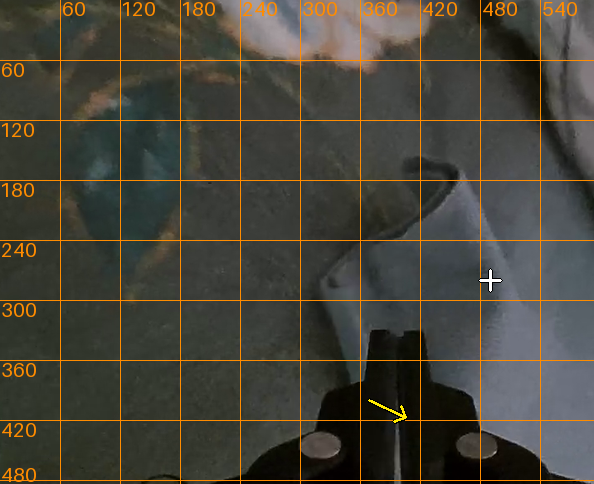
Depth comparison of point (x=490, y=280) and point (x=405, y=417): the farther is point (x=490, y=280).
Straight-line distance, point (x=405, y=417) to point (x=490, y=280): 7 centimetres.
